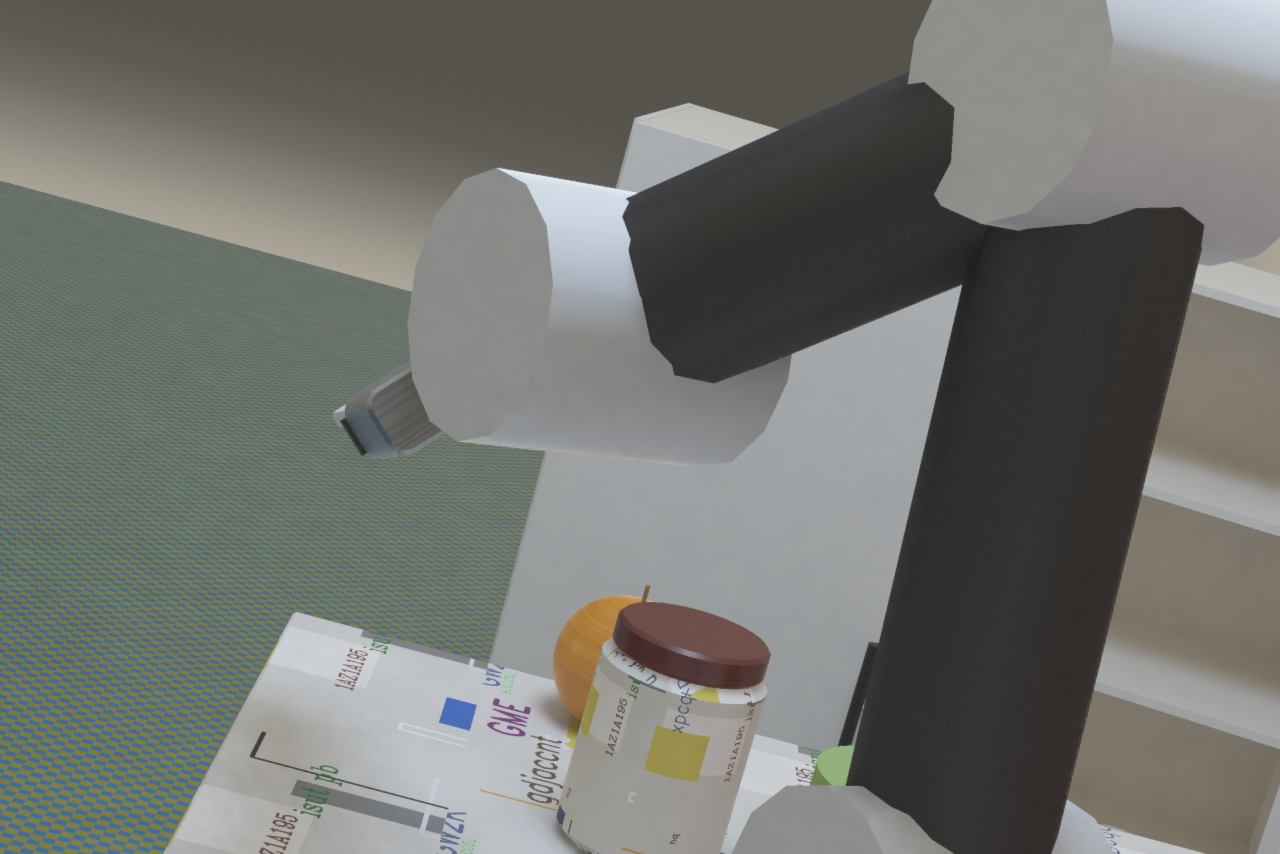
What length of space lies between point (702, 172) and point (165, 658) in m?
2.400

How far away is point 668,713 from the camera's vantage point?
1247 millimetres

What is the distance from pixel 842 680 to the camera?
2255 mm

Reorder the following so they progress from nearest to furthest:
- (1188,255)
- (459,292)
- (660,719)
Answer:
(1188,255) < (459,292) < (660,719)

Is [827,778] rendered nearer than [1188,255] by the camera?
No

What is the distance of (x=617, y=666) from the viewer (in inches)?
49.58

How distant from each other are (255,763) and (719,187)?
500 mm

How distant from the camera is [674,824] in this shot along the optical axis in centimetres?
126.0

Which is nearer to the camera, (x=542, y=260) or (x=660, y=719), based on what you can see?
(x=542, y=260)

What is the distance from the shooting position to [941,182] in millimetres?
847

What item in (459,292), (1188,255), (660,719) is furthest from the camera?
(660,719)

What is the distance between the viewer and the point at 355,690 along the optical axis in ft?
4.622

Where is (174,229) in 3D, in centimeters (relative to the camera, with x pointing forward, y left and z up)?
(571.1, 98.4, 41.7)

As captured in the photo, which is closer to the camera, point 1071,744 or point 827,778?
point 1071,744

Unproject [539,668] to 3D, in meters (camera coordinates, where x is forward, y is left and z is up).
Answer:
(2.307, 0.086, -0.206)

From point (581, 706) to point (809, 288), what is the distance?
1.936ft

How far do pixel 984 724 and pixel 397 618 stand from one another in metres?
2.769

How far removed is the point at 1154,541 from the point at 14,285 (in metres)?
2.887

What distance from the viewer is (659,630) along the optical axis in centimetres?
126.4

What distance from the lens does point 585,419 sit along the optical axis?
902 millimetres

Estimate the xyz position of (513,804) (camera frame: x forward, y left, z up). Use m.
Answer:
(1.313, 0.061, -0.183)

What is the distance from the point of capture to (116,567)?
3475 mm

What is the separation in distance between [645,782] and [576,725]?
197mm
